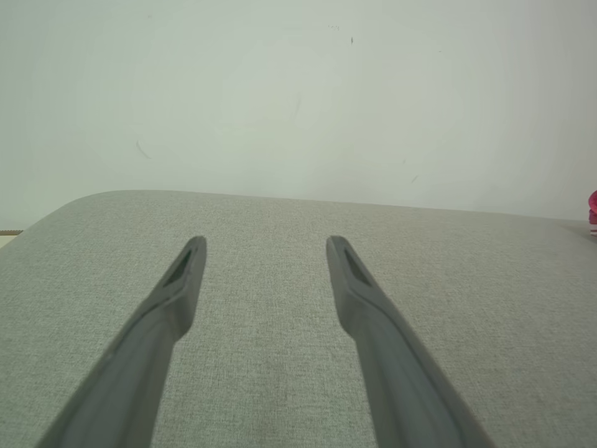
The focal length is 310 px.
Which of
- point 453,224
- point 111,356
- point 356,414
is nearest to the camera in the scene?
point 111,356

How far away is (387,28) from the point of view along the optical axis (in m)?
0.526

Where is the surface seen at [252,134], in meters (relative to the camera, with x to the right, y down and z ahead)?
(-0.091, -0.173, 0.574)

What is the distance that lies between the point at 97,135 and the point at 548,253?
737mm

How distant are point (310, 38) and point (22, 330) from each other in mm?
560

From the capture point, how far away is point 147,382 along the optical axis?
6.2 centimetres

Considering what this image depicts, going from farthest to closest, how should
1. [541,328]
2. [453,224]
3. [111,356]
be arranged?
[453,224]
[541,328]
[111,356]

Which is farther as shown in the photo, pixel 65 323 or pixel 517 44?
pixel 517 44

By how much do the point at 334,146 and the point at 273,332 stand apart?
17.65 inches

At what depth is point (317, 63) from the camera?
0.535m

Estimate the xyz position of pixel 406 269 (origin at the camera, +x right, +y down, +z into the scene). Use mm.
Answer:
(105, 45, 317)

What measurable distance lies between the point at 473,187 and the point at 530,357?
19.69 inches

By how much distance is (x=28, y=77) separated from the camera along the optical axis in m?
0.482

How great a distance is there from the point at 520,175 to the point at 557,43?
9.68 inches

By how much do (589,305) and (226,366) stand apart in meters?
0.339

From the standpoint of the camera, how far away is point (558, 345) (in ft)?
0.846

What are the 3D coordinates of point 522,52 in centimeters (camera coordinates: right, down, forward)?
(40.0, -30.7, 56.5)

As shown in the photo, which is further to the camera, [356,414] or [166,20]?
[166,20]

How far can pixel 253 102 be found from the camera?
1.804ft

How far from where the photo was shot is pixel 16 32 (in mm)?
450

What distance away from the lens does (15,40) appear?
1.491 ft

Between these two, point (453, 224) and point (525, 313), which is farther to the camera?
point (453, 224)

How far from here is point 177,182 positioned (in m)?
0.598
